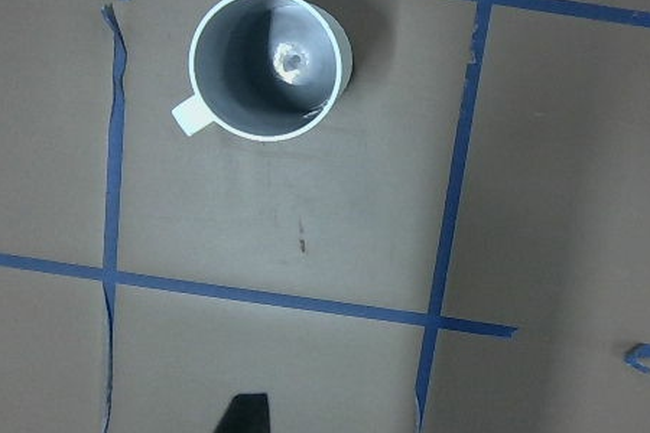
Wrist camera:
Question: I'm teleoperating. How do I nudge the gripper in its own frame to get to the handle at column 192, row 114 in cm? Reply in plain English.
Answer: You'd move 17 cm to the left, 6 cm up and 31 cm forward.

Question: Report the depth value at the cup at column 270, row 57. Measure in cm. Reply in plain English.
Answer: The camera is 46 cm from the cup at column 270, row 57.

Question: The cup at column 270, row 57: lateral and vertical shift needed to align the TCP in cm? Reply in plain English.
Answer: 11 cm to the left and 10 cm up to line up with the cup at column 270, row 57.

